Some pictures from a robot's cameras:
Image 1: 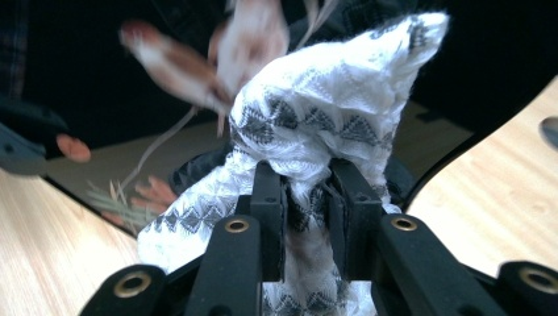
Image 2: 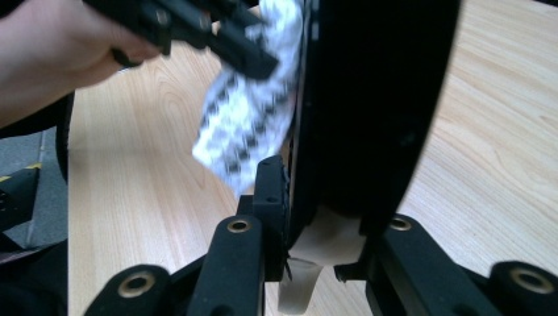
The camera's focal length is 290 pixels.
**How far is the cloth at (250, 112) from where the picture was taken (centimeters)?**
about 17.8 cm

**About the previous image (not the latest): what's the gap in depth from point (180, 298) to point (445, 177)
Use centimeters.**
about 18.9 cm

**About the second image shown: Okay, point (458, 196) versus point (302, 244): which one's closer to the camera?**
point (302, 244)

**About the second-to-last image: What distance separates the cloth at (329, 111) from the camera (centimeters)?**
about 7.6 cm

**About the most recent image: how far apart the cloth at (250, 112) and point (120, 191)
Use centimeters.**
about 18.1 cm

